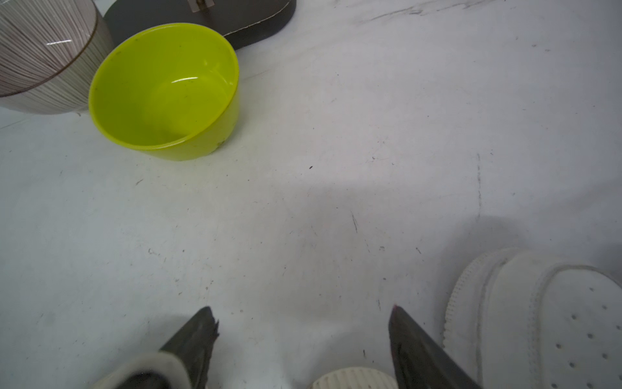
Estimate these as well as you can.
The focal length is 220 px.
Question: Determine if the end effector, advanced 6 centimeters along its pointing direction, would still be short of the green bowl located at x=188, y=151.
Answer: Yes.

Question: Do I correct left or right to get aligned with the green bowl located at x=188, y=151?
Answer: left

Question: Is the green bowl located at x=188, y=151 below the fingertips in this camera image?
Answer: No.

